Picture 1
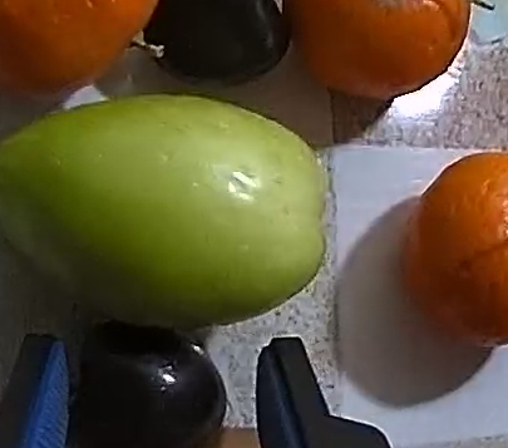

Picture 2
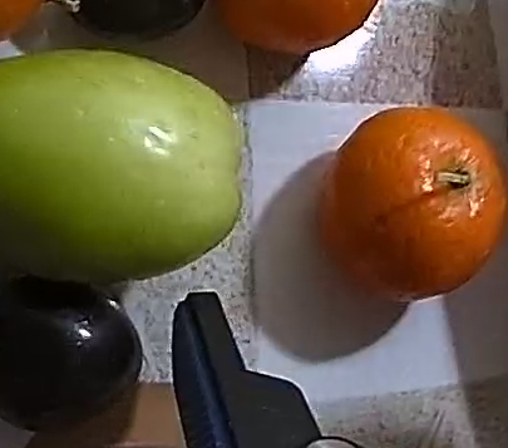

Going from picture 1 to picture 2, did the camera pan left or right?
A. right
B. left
A.
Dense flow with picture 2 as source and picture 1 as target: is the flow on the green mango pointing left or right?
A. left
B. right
B.
